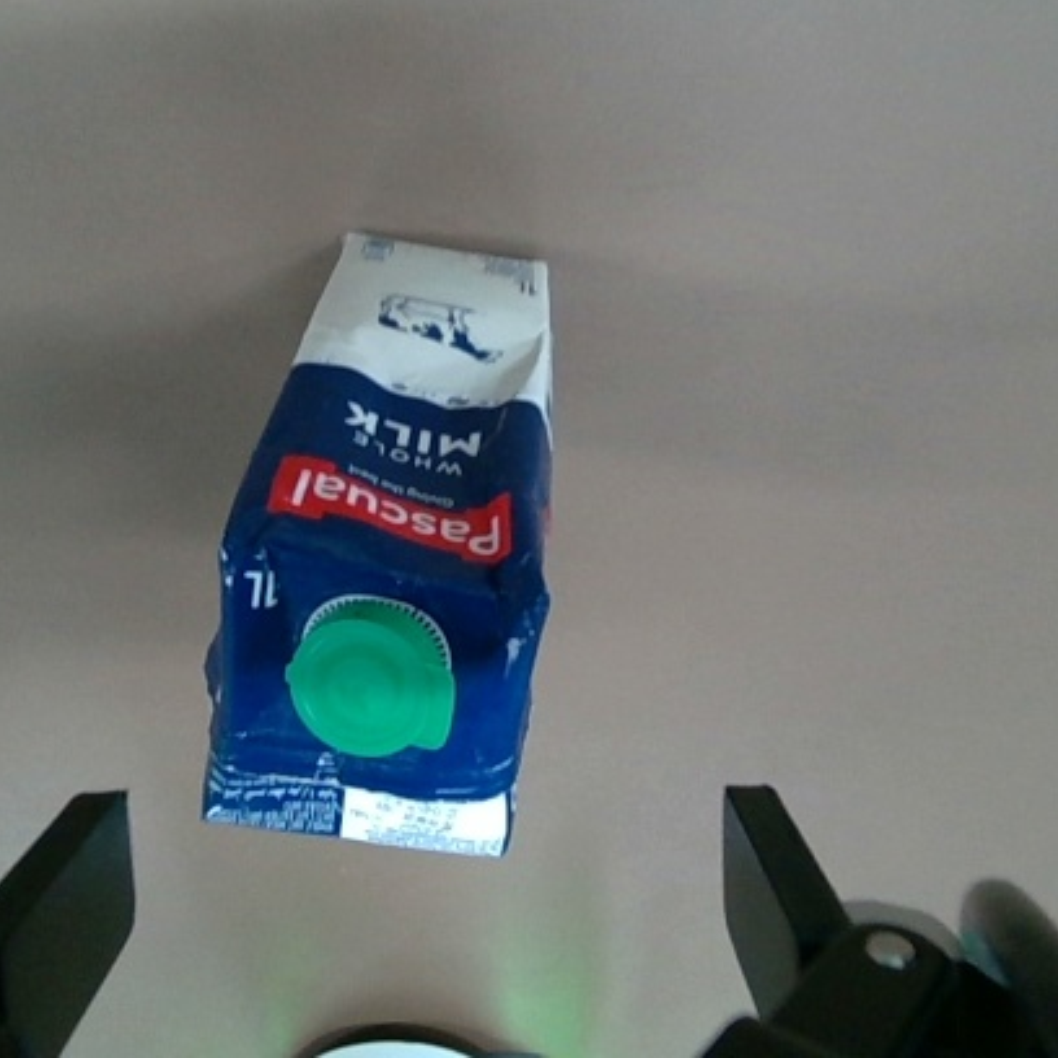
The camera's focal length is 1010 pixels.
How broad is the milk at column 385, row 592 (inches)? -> 2.7 in
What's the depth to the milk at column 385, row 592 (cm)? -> 21.0 cm
